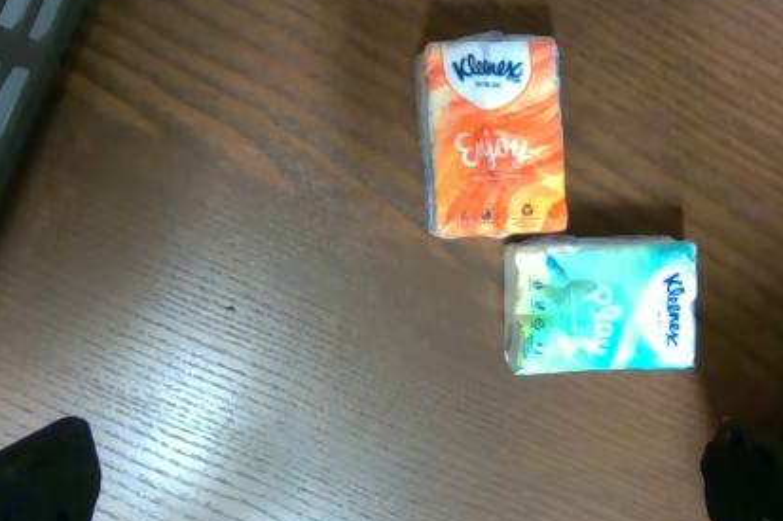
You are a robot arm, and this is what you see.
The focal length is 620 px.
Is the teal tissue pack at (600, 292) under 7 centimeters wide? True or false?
true
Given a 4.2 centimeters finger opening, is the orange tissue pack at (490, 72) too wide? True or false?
true
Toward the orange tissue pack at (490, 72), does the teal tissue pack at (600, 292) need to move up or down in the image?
up
